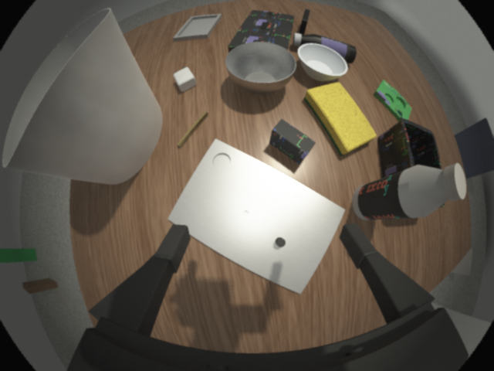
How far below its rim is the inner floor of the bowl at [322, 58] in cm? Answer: About 3.1 cm.
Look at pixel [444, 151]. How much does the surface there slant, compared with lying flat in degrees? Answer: About 0 degrees.
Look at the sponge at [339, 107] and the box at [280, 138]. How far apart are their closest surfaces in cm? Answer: About 4.8 cm.
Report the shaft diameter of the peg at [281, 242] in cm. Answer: About 1.1 cm.
